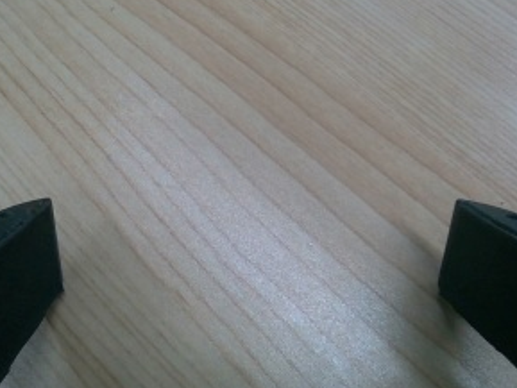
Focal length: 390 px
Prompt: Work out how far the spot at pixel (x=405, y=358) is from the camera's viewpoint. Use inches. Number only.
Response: 3.6

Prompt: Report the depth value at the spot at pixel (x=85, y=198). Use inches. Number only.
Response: 4.0

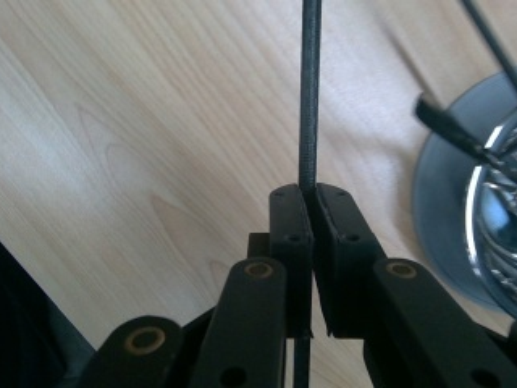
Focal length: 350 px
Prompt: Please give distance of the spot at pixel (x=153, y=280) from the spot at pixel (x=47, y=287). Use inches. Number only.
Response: 2.9

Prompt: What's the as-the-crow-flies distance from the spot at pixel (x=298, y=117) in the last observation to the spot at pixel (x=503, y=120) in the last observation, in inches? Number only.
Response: 4.3

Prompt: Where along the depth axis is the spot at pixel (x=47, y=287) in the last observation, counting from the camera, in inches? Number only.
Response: 9.5

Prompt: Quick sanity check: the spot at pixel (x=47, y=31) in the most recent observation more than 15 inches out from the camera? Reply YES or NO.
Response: NO.

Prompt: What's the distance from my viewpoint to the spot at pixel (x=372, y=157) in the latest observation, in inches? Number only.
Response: 8.5

